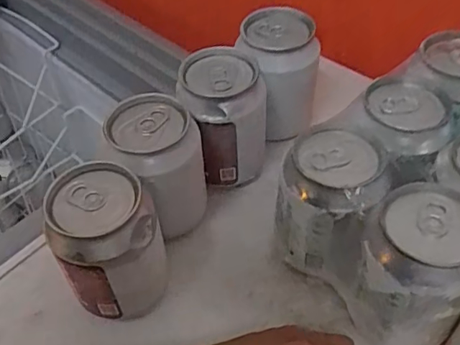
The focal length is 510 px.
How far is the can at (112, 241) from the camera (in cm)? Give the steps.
Edge pixels: (104, 161), (104, 318)
True span: about 10.0 cm
Span in the image = 318 - 161 = 157 px
Distance from the camera = focal length * true span / span in the image = 510 * 10.0 / 157 = 32.5 cm
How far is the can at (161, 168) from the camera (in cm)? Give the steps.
Edge pixels: (115, 107), (202, 217)
True span: about 10.1 cm
Span in the image = sqrt((202 - 115)^2 + (217 - 107)^2) = 140 px
Distance from the camera = focal length * true span / span in the image = 510 * 10.1 / 140 = 36.8 cm
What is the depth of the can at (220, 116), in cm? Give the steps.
Edge pixels: (203, 48), (251, 181)
True span: about 10.8 cm
Span in the image = sqrt((251 - 203)^2 + (181 - 48)^2) = 141 px
Distance from the camera = focal length * true span / span in the image = 510 * 10.8 / 141 = 39.1 cm
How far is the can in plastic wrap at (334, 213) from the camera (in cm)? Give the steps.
Edge pixels: (347, 127), (348, 283)
True span: about 10.1 cm
Span in the image = sqrt((348 - 347)^2 + (283 - 127)^2) = 156 px
Distance from the camera = focal length * true span / span in the image = 510 * 10.1 / 156 = 33.0 cm
